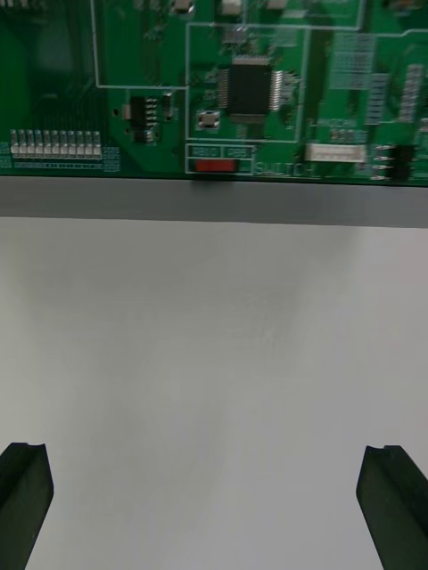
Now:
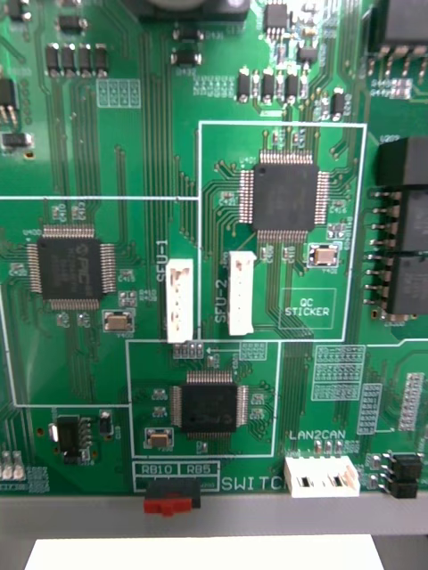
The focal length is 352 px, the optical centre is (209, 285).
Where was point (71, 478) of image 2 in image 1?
[137, 159]
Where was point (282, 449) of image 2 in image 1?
[304, 135]
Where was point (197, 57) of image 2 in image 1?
out of view
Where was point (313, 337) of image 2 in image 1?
[333, 25]
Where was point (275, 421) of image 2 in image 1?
[300, 108]
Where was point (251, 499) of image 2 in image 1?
[278, 183]
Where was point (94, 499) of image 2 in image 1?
[153, 180]
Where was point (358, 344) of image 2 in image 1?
[369, 33]
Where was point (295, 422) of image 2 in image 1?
[316, 109]
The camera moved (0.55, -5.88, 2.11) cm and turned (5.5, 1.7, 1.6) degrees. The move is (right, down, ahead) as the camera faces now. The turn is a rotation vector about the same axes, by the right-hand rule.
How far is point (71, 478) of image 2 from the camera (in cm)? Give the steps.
In image 1: (137, 159)
Lens distortion: small
Without the rotation = (137, 159) rotated by (-5.5, -1.7, -1.6) degrees = (125, 197)
Parallax in y = 197 - 478 = -281 px
Pixels from centre = 197 - 285 = -88 px
Depth = (focal length * move down - pixels from centre * move ahead) / parallax = (352 * (-5.88) - (-88) * 2.11) / (-281) = (-2069.76 - (-185.68)) / (-281) = -1884.08 / (-281) = 6.7 cm
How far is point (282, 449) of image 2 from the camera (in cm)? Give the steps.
In image 1: (304, 135)
Lens distortion: small
Without the rotation = (304, 135) rotated by (-5.5, -1.7, -1.6) degrees = (286, 172)
Parallax in y = 172 - 449 = -277 px
Pixels from centre = 172 - 285 = -113 px
Depth = (focal length * move down - pixels from centre * move ahead) / parallax = (352 * (-5.88) - (-113) * 2.11) / (-277) = (-2069.76 - (-238.43)) / (-277) = -1831.33 / (-277) = 6.6 cm
